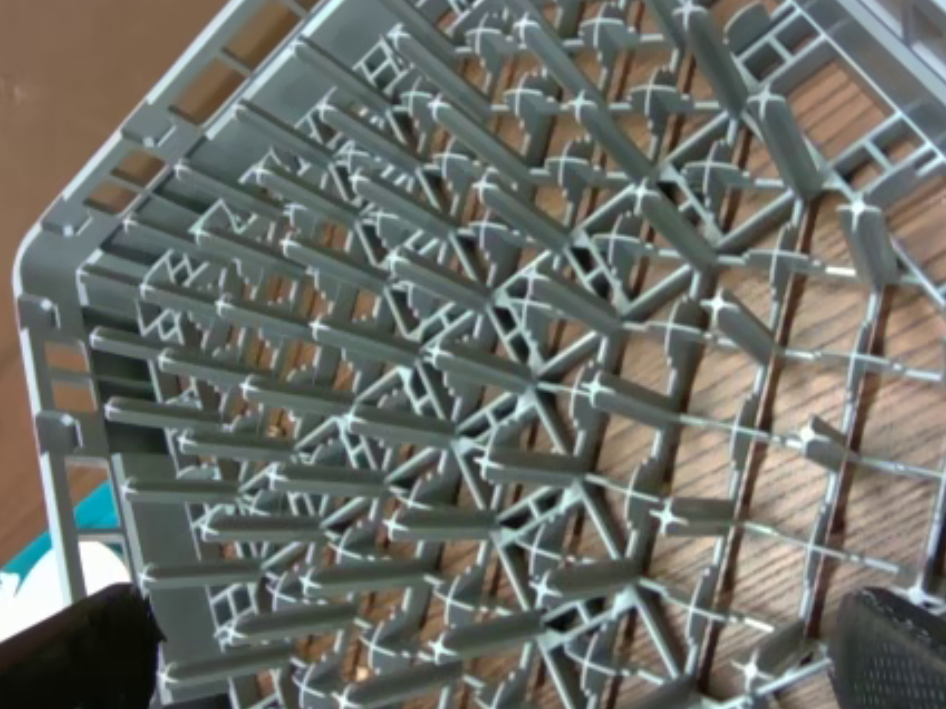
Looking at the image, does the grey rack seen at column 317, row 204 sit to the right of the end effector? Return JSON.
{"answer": false}
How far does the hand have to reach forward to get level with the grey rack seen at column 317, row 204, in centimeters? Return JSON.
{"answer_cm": 37.6}
